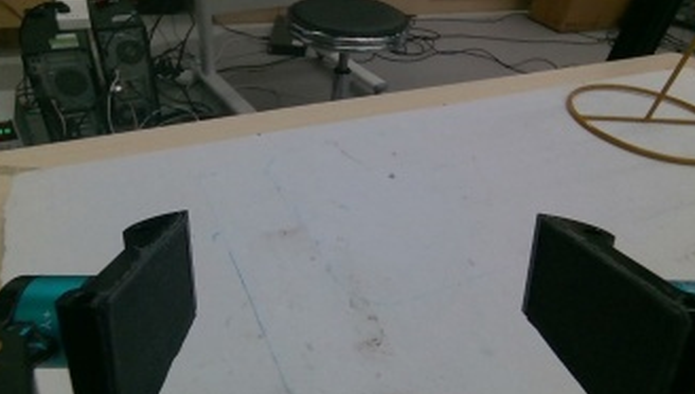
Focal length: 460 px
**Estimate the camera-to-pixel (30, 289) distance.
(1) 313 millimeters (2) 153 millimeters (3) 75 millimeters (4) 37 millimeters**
(3) 75 millimeters

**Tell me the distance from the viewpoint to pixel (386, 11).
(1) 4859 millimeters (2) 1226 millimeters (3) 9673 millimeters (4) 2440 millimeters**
(2) 1226 millimeters

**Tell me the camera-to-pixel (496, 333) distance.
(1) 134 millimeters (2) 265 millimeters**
(2) 265 millimeters

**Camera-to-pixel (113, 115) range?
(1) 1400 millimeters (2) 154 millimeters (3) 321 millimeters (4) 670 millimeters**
(1) 1400 millimeters

